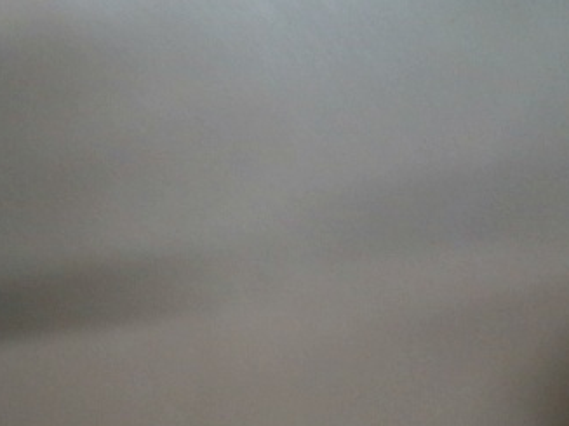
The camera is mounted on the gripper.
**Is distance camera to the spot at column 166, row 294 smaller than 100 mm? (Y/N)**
N.

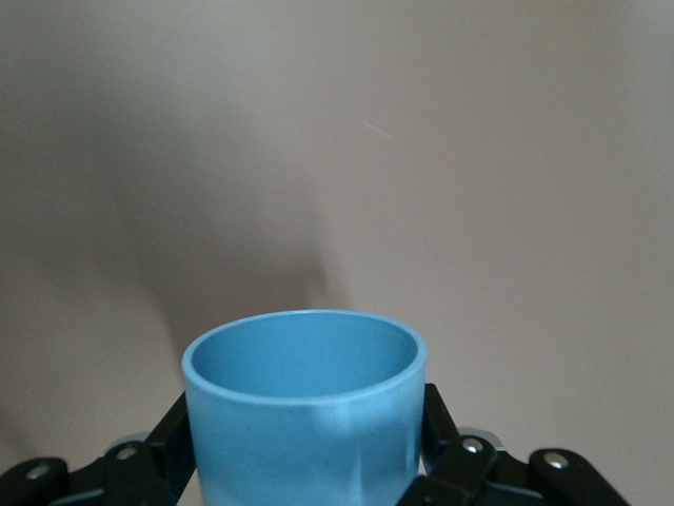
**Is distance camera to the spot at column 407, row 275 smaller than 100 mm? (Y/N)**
N.

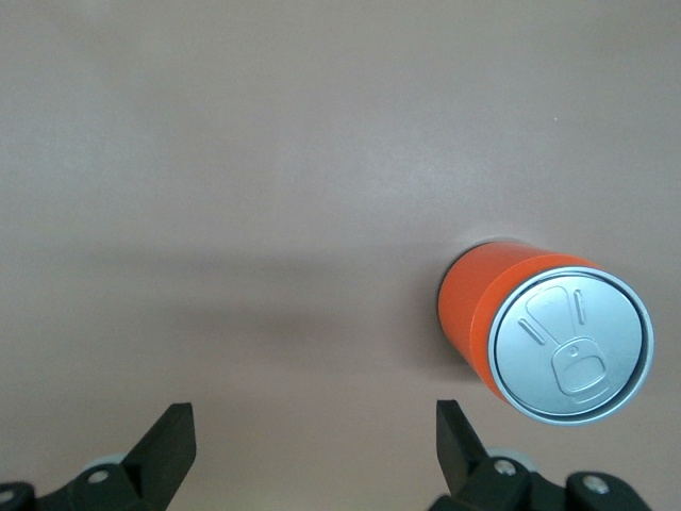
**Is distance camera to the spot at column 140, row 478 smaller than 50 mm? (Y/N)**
N.

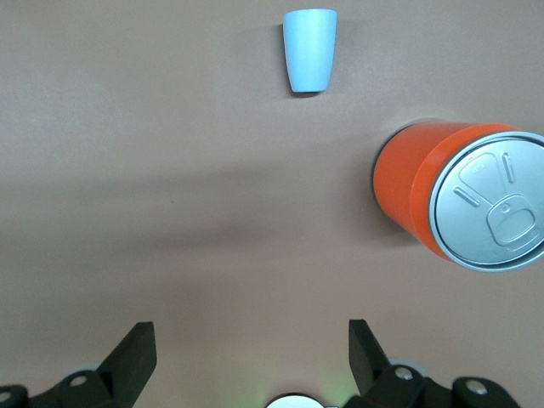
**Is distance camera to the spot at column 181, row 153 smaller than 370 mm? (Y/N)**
N.

